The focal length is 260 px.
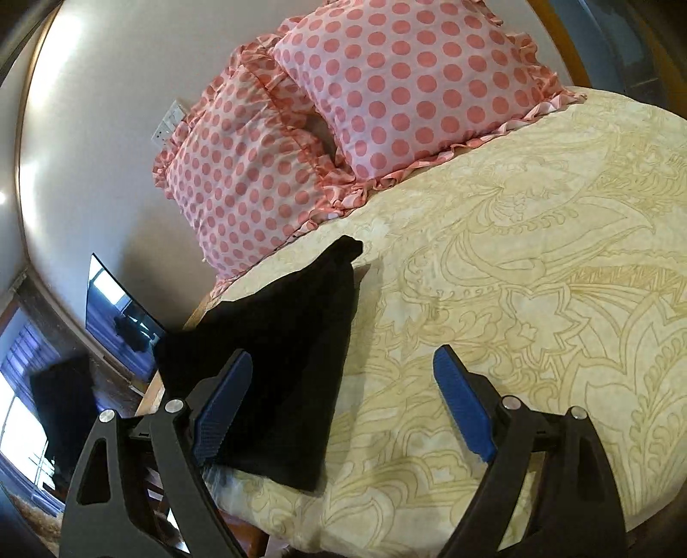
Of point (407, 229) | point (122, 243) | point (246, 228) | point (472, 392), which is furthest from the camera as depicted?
point (122, 243)

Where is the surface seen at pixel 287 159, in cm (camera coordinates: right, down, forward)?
(-11.2, -24.0, 48.4)

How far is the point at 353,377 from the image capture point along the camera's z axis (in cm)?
17.7

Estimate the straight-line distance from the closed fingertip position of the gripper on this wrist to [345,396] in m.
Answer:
0.059

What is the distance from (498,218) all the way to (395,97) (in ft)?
0.877

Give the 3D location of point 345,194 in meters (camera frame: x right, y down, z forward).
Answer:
(0.004, -0.155, 0.467)

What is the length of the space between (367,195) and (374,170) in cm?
4.6

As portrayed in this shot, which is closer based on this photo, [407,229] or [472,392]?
[472,392]

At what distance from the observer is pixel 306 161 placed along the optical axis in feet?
1.603

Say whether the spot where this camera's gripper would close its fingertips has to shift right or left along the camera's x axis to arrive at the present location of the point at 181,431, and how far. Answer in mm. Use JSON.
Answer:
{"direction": "left", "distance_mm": 50}

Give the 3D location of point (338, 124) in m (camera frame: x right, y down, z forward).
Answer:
(-0.007, -0.276, 0.414)

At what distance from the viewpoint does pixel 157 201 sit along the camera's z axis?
73.0cm

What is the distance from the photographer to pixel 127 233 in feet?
2.805

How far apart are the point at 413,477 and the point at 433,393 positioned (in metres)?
0.048

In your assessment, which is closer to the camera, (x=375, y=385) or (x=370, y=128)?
(x=375, y=385)

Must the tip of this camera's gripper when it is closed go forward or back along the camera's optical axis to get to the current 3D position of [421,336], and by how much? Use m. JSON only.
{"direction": "forward", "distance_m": 0.035}

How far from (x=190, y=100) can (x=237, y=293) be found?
554 millimetres

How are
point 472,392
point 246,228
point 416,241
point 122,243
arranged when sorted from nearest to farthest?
point 472,392, point 416,241, point 246,228, point 122,243

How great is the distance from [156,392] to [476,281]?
26.84 inches

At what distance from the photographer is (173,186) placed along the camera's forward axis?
0.615 m

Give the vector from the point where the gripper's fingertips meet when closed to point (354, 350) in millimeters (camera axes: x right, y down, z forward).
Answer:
(7, 18, 68)

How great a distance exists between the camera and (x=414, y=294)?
19.9cm

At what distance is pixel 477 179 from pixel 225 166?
511 mm

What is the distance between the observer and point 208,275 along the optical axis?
89.9cm

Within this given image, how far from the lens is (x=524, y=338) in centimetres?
11.4

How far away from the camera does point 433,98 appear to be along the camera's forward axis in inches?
12.06

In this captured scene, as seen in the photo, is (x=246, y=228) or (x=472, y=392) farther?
(x=246, y=228)
